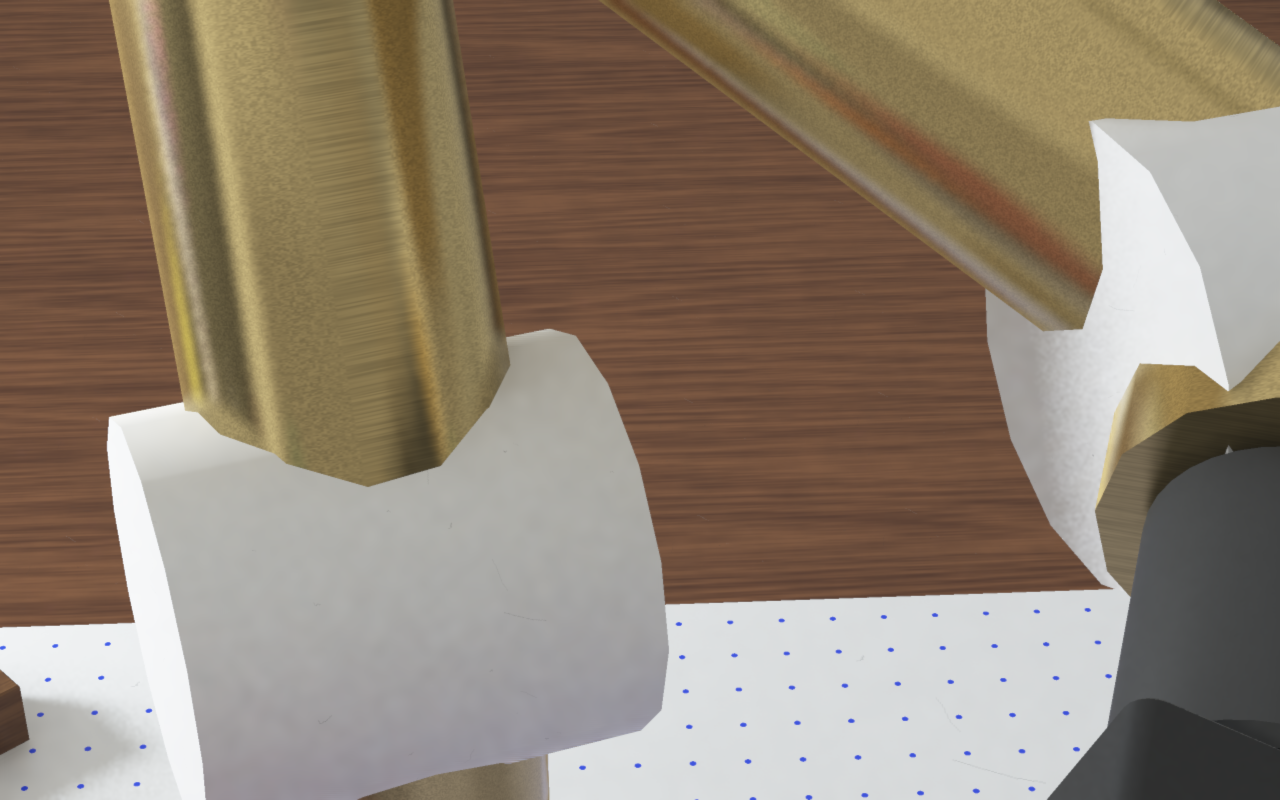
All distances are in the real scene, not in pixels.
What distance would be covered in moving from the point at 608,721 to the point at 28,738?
28.8 centimetres

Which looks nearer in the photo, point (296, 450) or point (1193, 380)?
point (1193, 380)

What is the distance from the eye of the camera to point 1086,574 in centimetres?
210.2

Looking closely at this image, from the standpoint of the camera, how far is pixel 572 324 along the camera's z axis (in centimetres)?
242.4

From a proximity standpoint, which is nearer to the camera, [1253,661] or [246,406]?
[1253,661]

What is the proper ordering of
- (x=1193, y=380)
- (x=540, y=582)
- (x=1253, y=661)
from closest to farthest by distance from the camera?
(x=1253, y=661) → (x=1193, y=380) → (x=540, y=582)

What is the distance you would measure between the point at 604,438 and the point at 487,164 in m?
2.104

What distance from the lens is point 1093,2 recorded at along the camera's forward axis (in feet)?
1.724

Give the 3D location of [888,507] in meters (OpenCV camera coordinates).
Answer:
(0.212, 0.092, 2.180)

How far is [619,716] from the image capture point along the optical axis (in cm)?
62.0

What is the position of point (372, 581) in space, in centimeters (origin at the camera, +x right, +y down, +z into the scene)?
(-6.1, 4.1, 58.0)

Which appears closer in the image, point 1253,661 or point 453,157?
point 1253,661

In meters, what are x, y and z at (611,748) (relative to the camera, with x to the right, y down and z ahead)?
(-0.009, 0.113, 0.829)

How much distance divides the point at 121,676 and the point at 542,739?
0.945 feet

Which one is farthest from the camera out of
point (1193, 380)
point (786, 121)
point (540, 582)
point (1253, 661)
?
point (540, 582)

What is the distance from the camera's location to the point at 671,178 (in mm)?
2659

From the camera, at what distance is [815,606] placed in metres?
0.890

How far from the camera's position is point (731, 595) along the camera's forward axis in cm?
208.1

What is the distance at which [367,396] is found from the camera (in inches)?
22.97

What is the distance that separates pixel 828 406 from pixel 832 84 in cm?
177.8

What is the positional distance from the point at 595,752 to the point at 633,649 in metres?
0.231

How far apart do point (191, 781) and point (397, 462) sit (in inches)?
3.69

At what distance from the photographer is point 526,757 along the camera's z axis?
2.079ft
